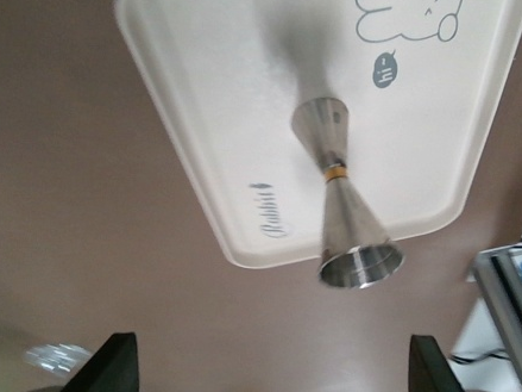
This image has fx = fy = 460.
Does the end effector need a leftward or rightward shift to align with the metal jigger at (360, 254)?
right
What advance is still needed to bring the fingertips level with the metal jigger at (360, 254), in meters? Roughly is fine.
0.08
